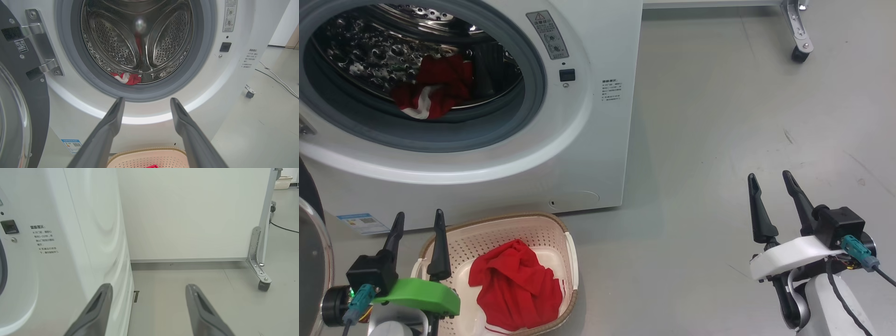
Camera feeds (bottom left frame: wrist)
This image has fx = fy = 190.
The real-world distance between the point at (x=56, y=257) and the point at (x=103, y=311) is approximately 23 cm.
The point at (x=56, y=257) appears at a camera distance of 28 cm.
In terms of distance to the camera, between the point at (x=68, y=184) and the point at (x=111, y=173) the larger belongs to the point at (x=111, y=173).
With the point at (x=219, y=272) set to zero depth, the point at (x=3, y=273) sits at -63 cm.
